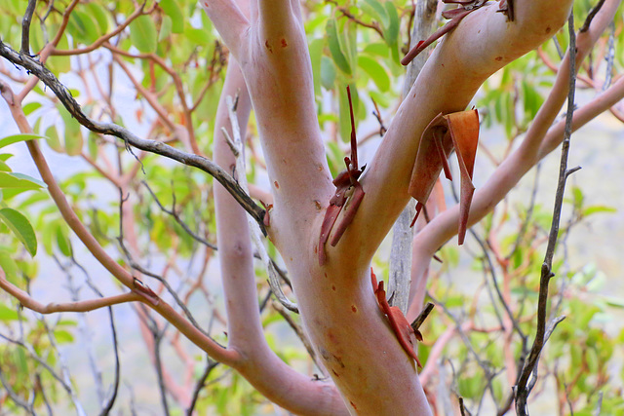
**Tell me how far it is between the bare twig located at (253, 224) and the curled bark piece located at (342, 195).**
approximately 18.9 cm

**wondering how long the curled bark piece located at (342, 195) is**
approximately 14.9 cm

**Which is the far one, the oval leaf located at (336, 48) or the curled bark piece located at (342, 195)?**
the oval leaf

